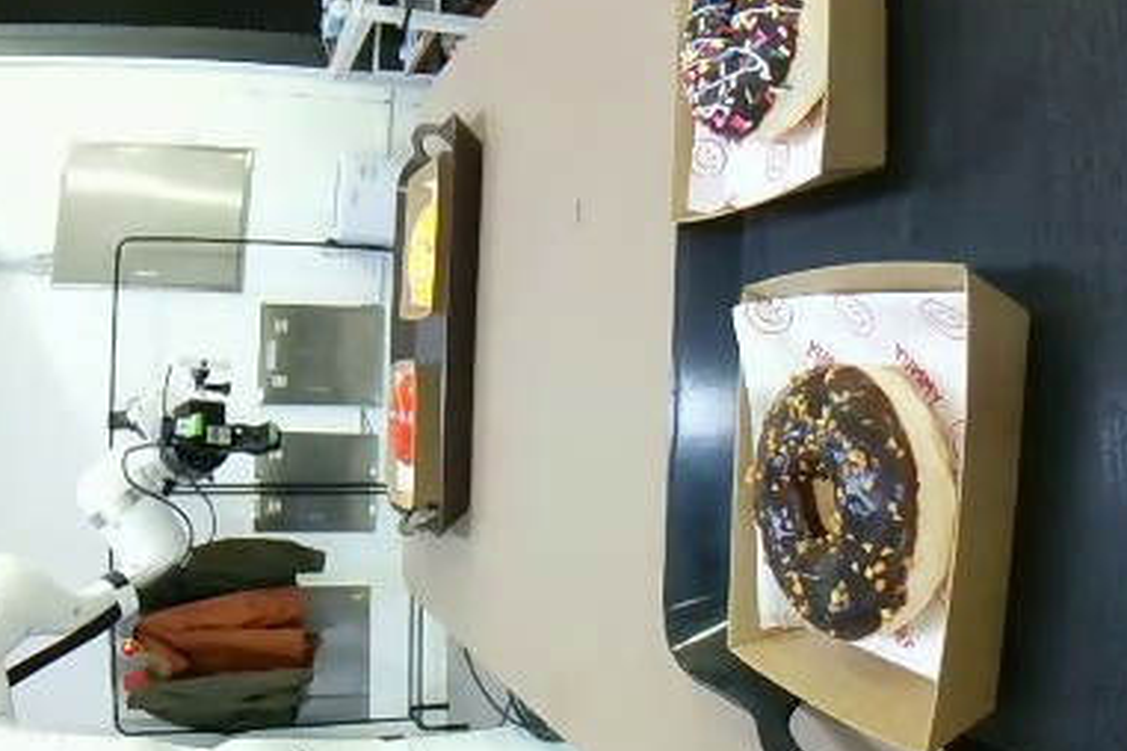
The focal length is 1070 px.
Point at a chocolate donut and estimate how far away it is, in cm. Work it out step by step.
Pixel: (850, 474)
Edge pixels: (822, 371), (887, 629)
Apparent size = √((887 - 822)² + (629 - 371)²) = 266 px
True size ≈ 8.9 cm
Depth = focal length · true size / apparent size = 1070 · 8.9 / 266 = 35.8 cm
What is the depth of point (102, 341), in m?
3.940
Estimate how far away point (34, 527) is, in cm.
390.7
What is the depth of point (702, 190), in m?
0.454
